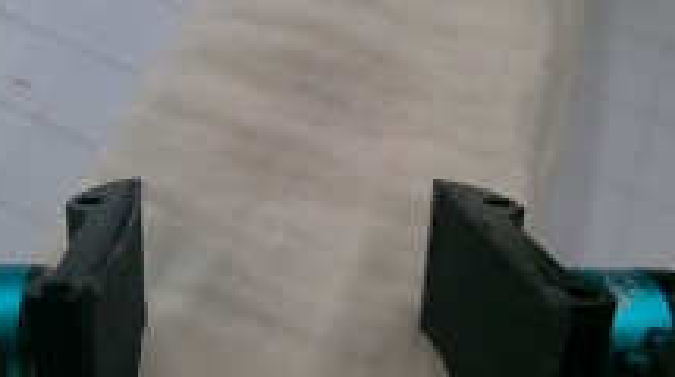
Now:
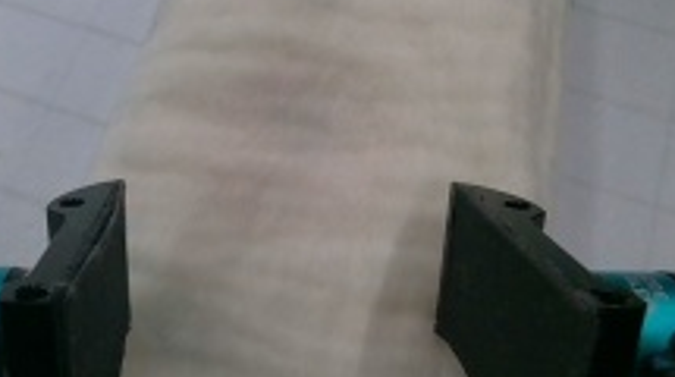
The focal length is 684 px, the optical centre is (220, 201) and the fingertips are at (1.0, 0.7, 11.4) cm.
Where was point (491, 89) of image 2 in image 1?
[505, 96]
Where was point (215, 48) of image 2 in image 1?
[259, 21]
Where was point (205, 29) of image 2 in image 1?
[253, 4]
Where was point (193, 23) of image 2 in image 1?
out of view
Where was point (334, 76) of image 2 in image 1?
[362, 65]
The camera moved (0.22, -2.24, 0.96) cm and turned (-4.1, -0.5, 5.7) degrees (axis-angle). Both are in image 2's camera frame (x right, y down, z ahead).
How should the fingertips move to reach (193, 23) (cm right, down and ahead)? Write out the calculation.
Match in image 1: out of view, so can't triangulate
Depth: about 14.1 cm
Right of the camera = (x - centre x) * depth / focal length = (193 - 220) * 14.1 / 684 = -0.6 cm
Down from the camera = (y - centre y) * depth / focal length = (23 - 201) * 14.1 / 684 = -3.7 cm
From the fingertips = (right, down, depth) - fingertips = (-0.6, -3.7, 14.1) - (1.0, 0.7, 11.4) = (-1.6, -4.4, 2.7) cm
Between the fingers? no
